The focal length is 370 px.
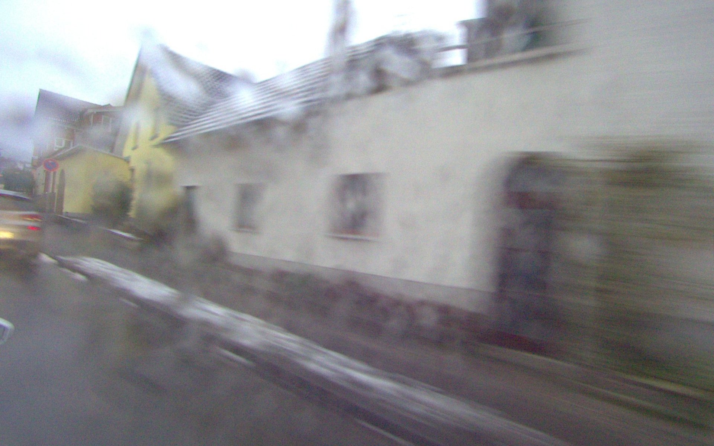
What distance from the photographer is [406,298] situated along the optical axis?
18.7ft

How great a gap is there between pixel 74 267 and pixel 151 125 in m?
11.6

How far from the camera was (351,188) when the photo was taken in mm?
6787

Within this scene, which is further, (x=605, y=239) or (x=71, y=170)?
(x=71, y=170)

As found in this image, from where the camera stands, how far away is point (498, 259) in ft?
16.7

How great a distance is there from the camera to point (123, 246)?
1195 centimetres

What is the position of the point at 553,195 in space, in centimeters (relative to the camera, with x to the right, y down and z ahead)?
(254, -47, 477)

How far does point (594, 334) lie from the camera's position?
4.10 metres

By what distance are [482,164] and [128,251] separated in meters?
10.4

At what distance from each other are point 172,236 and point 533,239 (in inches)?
386

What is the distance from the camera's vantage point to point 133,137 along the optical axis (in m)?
19.6

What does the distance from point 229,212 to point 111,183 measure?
10596 millimetres

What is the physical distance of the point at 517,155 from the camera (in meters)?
4.89

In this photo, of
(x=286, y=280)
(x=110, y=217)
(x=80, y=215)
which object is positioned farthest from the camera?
(x=80, y=215)

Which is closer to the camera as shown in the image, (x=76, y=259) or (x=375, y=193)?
(x=375, y=193)

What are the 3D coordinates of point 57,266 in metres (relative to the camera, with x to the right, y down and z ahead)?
(-6.74, 0.72, 8.20)

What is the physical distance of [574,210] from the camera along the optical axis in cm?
460

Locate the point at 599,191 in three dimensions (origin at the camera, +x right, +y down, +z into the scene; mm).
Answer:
(2831, -467, 4319)

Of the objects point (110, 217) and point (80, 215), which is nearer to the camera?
point (110, 217)

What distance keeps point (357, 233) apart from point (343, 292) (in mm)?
1031

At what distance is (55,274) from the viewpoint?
24.5ft

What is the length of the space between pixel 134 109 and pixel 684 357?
2361 centimetres

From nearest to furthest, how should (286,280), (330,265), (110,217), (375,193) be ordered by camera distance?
(375,193) → (330,265) → (286,280) → (110,217)
